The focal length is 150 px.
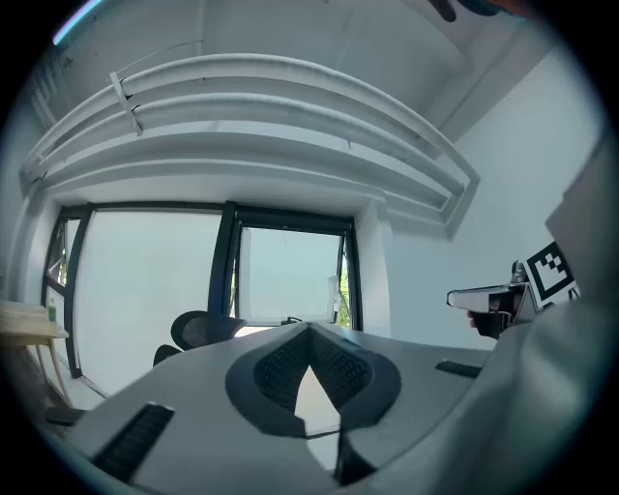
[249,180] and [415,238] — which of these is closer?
[249,180]

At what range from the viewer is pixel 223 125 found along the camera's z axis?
59.5 centimetres

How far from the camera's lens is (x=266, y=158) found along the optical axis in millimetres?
814

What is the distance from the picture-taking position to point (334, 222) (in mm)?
1070

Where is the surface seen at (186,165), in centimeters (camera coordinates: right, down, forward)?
(-70.9, -46.5, 62.4)

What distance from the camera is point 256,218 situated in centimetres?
93.4

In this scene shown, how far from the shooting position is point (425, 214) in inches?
43.41

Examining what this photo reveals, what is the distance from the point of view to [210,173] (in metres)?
0.656

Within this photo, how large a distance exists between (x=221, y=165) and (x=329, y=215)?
2.635 ft

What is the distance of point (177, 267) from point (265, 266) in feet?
2.127

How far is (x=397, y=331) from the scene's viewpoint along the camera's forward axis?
0.664m

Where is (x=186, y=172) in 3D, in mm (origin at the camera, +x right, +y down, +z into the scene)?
(-693, -416, 621)

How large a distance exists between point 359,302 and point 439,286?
678mm

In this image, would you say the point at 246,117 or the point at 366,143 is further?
the point at 366,143

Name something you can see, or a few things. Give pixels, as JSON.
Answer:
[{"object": "window", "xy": [291, 276]}]

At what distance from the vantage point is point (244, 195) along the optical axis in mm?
866

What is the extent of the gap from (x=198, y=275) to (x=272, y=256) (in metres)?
0.540

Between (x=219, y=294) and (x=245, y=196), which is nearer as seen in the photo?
(x=219, y=294)
